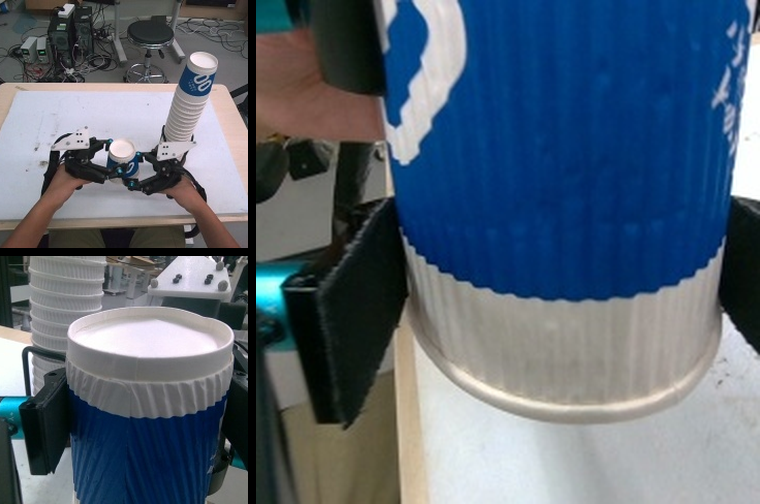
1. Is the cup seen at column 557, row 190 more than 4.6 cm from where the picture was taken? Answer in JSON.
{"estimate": true}
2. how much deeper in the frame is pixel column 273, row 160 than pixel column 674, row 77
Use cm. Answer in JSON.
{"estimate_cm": 32.5}
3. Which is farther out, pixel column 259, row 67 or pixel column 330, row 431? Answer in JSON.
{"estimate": "pixel column 330, row 431"}
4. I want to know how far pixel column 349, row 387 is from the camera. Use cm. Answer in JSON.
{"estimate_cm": 8.2}
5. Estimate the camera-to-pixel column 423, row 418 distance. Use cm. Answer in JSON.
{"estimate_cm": 23.2}
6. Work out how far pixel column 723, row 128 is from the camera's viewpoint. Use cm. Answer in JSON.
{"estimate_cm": 7.3}
